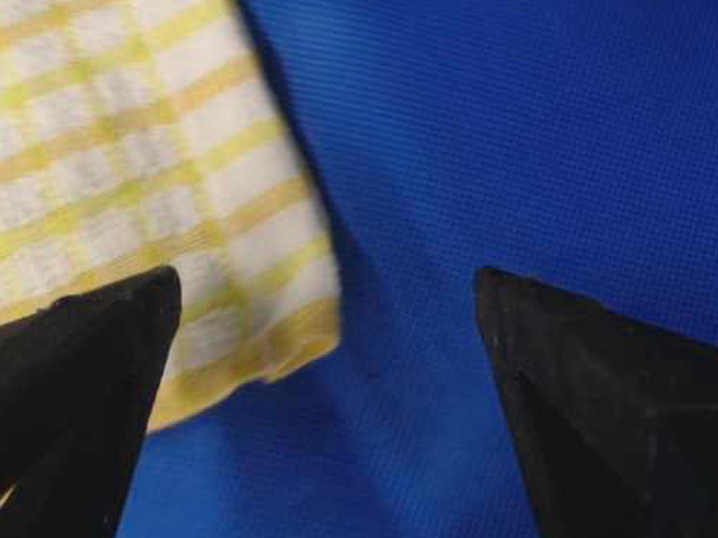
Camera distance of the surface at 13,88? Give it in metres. ~0.198 m
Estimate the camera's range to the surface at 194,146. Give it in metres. ~0.197 m
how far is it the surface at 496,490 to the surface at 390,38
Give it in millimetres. ~101 mm
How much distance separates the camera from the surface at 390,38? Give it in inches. ~8.3 in
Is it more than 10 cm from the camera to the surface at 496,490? yes
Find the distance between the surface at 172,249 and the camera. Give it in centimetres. ~19.2 cm
